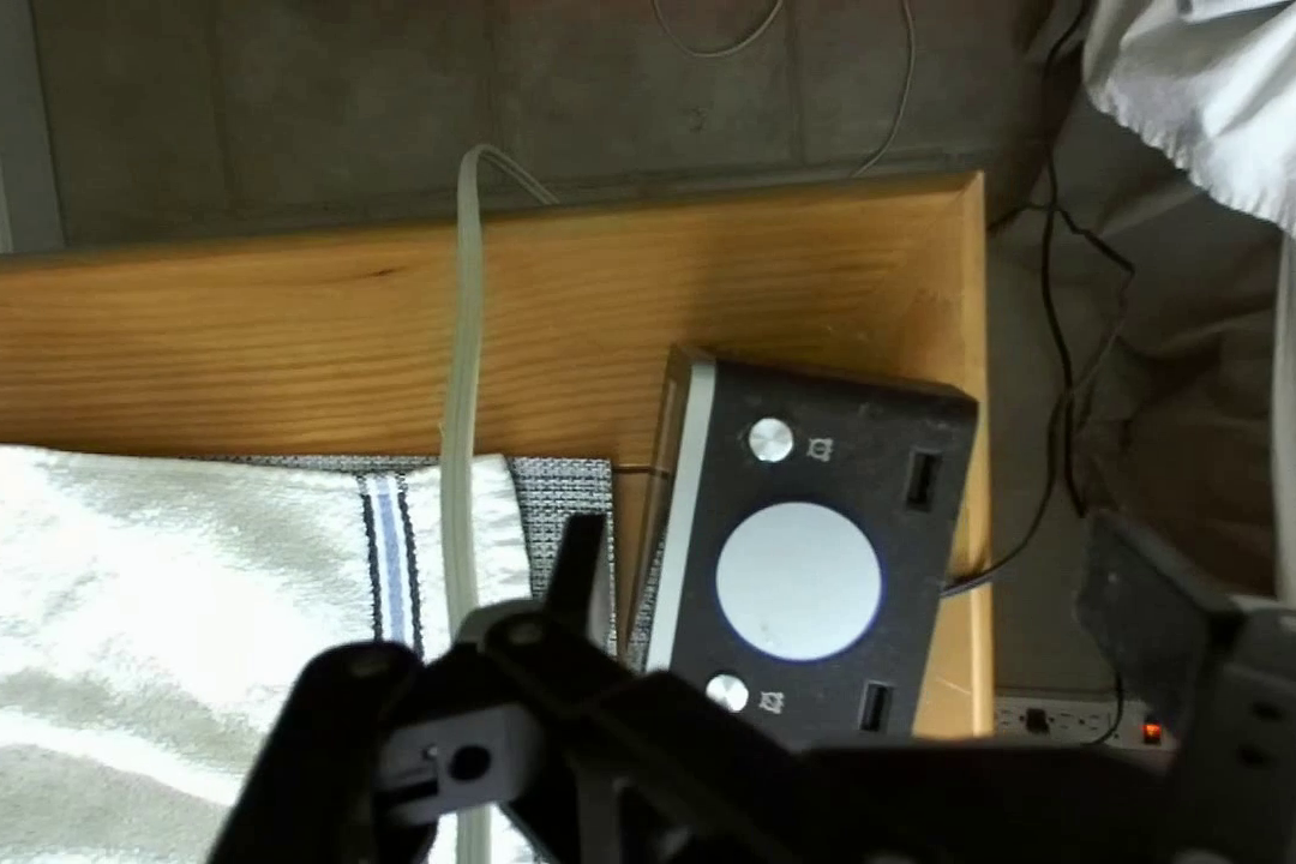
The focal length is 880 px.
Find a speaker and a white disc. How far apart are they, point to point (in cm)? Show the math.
Speaker: at (813, 457), depth ≈ 21.1 cm
White disc: at (797, 574), depth ≈ 21.4 cm
Difference in the image plane ≈ 2.9 cm
Depth difference = 21.4 − 21.1 = 0.3 cm
Straight-line distance = √(difference in the image plane² + depth difference²) = √(2.9² + 0.3²) = 2.9 cm
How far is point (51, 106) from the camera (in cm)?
100.4
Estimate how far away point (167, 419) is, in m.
0.31
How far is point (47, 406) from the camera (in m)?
0.31
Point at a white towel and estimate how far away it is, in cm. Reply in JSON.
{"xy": [135, 586], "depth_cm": 31.0}
